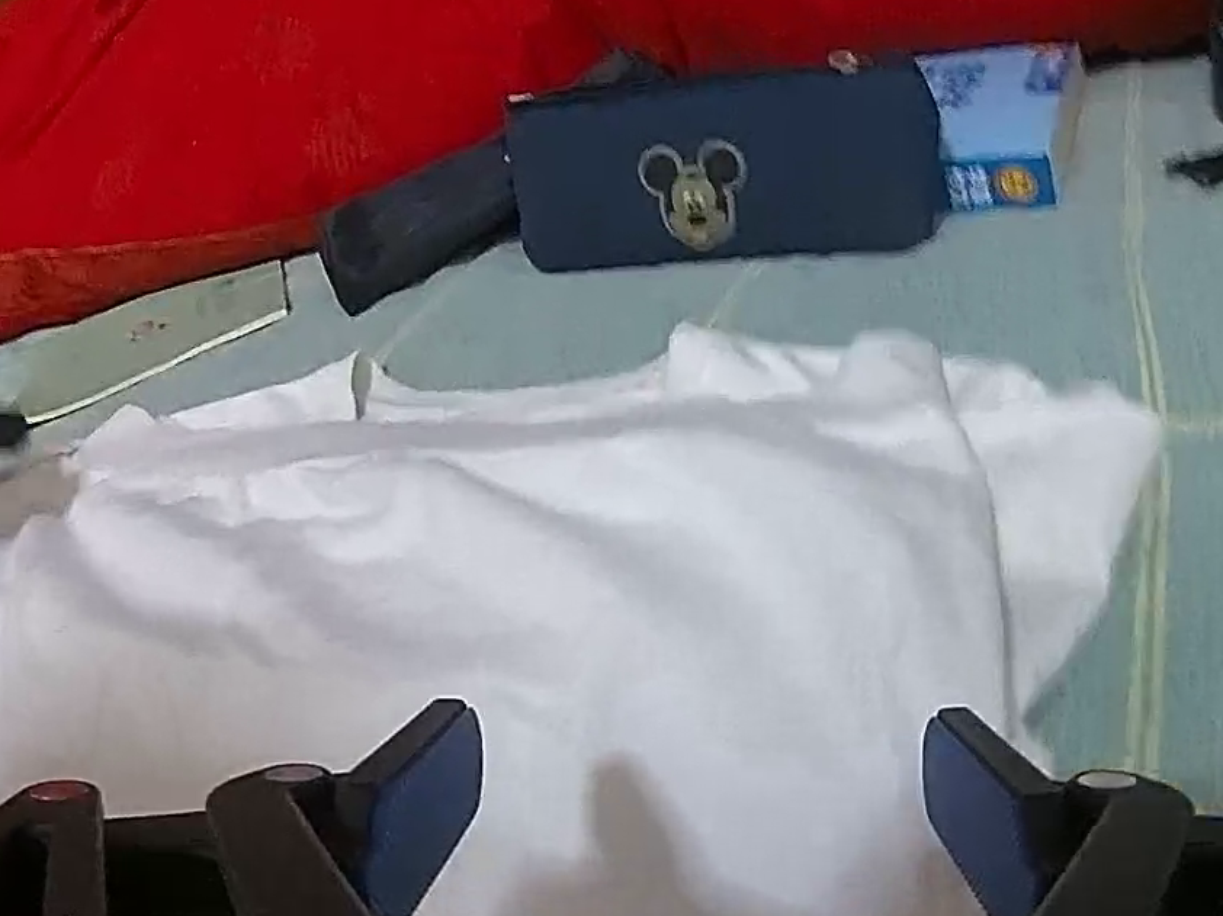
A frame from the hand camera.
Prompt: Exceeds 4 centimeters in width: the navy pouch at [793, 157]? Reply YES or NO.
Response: YES

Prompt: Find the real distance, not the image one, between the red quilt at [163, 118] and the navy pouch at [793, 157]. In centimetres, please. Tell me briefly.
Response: roughly 48.6 centimeters

